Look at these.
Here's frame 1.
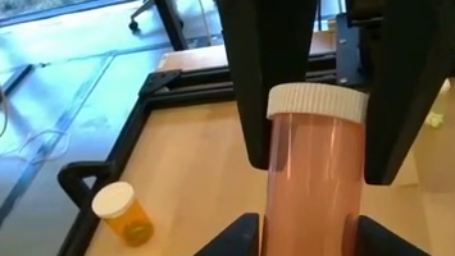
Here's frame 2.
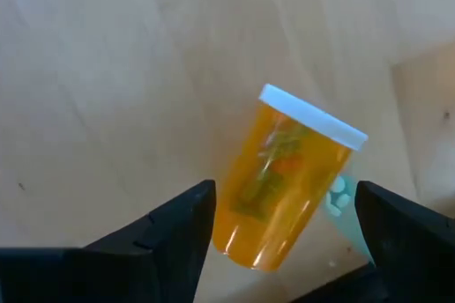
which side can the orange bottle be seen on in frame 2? Right
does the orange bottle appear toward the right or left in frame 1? Left
